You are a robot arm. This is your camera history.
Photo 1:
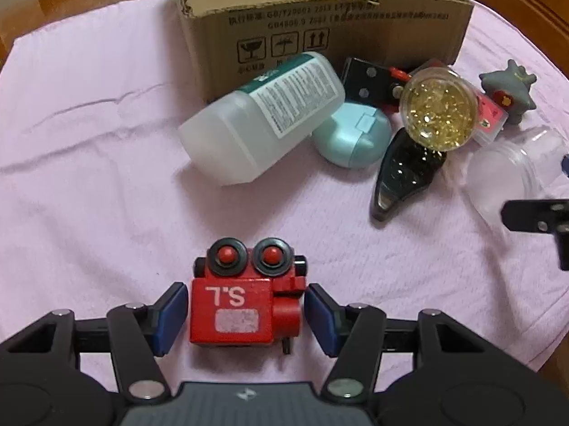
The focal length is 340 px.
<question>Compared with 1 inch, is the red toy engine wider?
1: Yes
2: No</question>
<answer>1</answer>
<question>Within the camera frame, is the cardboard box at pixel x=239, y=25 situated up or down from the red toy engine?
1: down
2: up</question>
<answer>2</answer>
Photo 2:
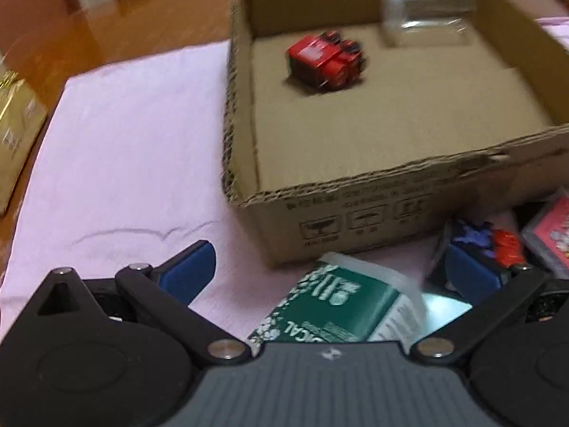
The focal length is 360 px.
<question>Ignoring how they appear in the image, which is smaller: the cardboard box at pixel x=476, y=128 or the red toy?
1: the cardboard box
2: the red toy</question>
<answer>2</answer>
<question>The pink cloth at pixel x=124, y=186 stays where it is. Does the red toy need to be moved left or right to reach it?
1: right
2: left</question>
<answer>2</answer>
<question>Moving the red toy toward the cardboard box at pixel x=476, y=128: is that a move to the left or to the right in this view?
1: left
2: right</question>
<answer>2</answer>
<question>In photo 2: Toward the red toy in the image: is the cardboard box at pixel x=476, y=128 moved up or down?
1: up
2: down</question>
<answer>1</answer>
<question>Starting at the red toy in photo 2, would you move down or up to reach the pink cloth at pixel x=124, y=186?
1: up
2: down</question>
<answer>2</answer>
